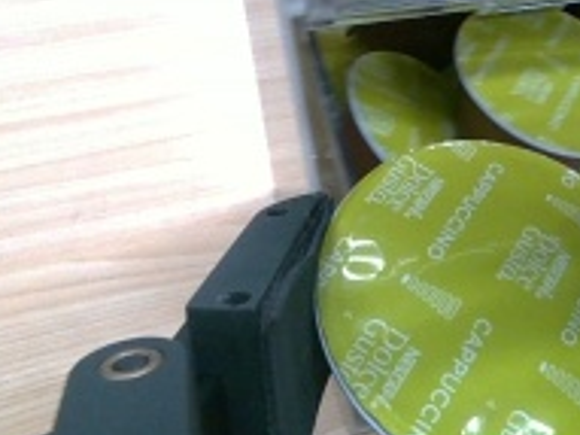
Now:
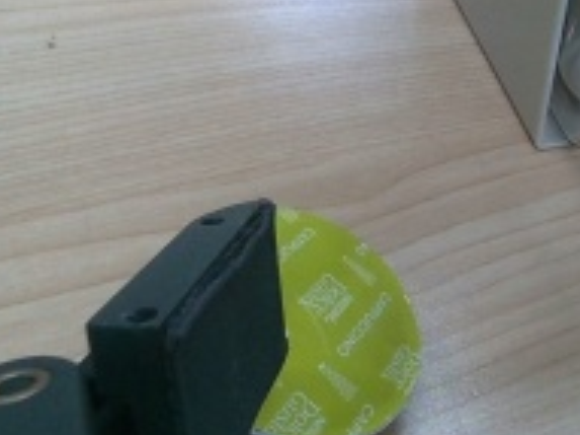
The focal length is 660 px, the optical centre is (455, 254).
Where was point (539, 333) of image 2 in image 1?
out of view
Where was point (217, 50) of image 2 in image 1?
[51, 350]
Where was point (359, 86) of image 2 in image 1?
hidden
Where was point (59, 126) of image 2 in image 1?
out of view
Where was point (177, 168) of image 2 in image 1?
out of view
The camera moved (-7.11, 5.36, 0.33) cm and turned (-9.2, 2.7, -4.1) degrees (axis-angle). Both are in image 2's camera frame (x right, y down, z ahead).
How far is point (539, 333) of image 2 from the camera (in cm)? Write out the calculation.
In image 1: out of view, so can't triangulate
Estimated depth ≈ 17.3 cm
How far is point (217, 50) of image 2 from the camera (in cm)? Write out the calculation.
In image 1: (51, 350)
Lens distortion: small
With the camera's turn undone = (51, 350) rotated by (9.2, -2.7, 4.1) degrees = (8, 214)
Disparity in x = 8 − 217 = -209 px
Pixels from centre = 8 − 455 = -447 px
Depth = (focal length × move right − pixels from centre × move ahead) / disparity = (660 × (-7.11) − (-447) × 0.33) / (-209) = (-4692.6 − (-147.51)) / (-209) = -4545.09 / (-209) = 21.7 cm
